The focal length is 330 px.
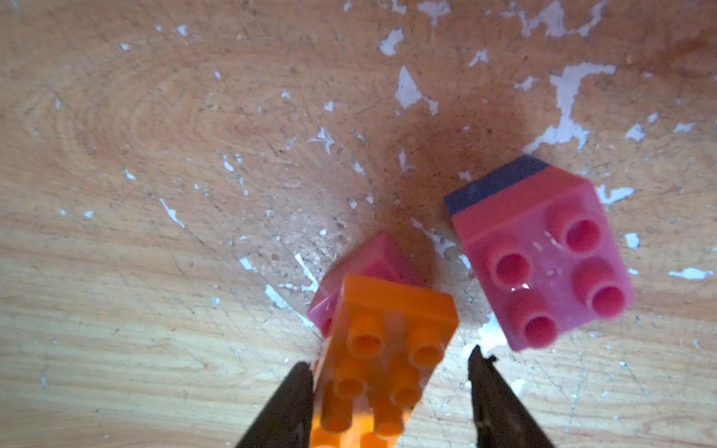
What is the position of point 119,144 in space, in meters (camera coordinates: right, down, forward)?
(-0.082, -0.026, 0.121)

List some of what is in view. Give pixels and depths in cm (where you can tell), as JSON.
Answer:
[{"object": "pink brick", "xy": [373, 256]}, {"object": "long orange lego brick", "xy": [378, 363], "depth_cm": 8.8}]

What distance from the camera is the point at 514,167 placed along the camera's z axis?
9.7cm

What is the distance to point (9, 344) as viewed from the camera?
0.512 feet

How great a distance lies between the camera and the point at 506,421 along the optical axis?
73 millimetres

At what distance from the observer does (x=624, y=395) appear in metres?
0.12

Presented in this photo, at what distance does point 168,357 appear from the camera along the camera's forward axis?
147mm

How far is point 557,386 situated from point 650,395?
36 mm

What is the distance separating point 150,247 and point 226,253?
2.9 centimetres

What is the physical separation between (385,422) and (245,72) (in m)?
0.11

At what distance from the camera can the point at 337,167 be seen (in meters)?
0.11

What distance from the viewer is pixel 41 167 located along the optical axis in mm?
128

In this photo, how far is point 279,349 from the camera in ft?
0.46

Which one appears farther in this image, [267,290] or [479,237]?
[267,290]

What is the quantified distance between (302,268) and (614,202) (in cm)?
11.2

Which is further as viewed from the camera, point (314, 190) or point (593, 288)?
point (314, 190)

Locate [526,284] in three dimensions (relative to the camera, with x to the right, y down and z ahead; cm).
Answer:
(3.9, 1.3, 7.3)

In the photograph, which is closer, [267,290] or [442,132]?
[442,132]
